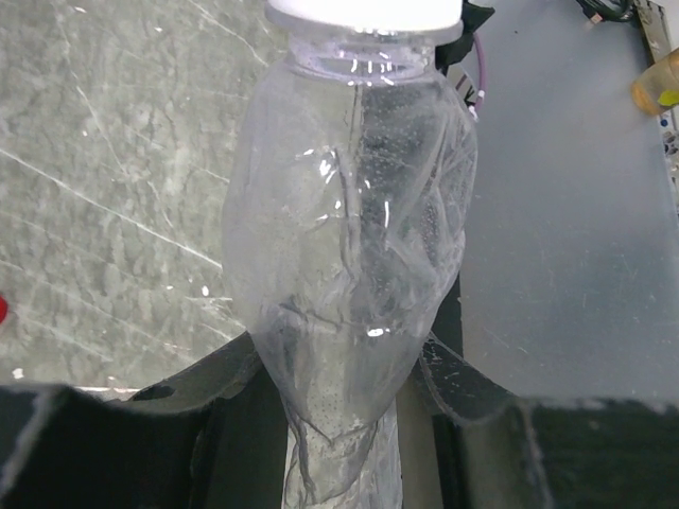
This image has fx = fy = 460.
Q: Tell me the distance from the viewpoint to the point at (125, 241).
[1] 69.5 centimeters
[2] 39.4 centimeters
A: [2] 39.4 centimeters
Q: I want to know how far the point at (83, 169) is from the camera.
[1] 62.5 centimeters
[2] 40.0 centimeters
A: [2] 40.0 centimeters
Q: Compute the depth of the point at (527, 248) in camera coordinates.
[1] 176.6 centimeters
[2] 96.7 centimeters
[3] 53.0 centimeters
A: [3] 53.0 centimeters
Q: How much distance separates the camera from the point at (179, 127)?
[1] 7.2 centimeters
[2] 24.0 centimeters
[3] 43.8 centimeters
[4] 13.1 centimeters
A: [3] 43.8 centimeters
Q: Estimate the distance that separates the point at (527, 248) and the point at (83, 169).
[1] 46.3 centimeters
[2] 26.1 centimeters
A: [1] 46.3 centimeters
